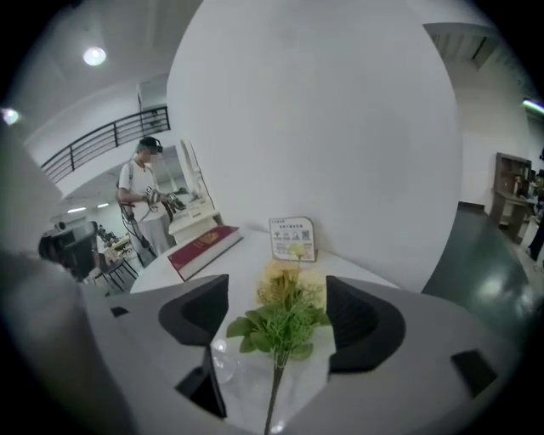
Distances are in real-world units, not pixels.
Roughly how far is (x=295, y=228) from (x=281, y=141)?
0.752 feet

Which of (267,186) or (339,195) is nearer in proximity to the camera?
(339,195)

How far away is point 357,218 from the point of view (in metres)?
0.24

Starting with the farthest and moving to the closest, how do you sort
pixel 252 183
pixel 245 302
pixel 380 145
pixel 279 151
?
pixel 252 183, pixel 279 151, pixel 245 302, pixel 380 145

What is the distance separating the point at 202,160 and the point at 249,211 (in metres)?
0.69

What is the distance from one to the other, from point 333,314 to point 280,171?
343 millimetres

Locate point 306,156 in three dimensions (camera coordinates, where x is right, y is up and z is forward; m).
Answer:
(0.078, 0.132, 0.275)

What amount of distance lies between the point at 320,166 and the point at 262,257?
305mm

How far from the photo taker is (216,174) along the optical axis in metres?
0.79

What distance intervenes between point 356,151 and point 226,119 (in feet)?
1.68

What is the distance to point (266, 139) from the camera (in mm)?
341

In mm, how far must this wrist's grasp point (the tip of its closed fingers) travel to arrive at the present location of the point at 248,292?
219

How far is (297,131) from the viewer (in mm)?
260

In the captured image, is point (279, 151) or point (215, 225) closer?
point (279, 151)

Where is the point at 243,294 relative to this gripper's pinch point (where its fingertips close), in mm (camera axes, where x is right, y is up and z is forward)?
(-61, -138, 164)

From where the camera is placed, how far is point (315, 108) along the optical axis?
0.21 metres

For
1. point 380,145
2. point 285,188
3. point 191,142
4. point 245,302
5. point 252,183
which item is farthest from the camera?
point 191,142

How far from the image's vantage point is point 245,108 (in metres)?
0.34

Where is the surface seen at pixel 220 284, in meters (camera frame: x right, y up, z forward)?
(-0.033, -0.045, 0.073)

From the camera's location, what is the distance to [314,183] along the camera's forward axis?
29.2 centimetres

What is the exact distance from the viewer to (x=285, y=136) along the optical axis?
0.957 ft

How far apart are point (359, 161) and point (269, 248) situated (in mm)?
356

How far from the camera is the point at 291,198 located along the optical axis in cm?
36.9

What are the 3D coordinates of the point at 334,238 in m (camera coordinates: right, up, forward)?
(0.159, -0.063, 0.308)

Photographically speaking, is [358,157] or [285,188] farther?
[285,188]

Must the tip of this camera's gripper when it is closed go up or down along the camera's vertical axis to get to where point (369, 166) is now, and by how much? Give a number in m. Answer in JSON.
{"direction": "up", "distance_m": 0.136}

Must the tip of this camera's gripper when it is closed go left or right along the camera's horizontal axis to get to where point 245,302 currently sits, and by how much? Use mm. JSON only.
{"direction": "left", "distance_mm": 53}
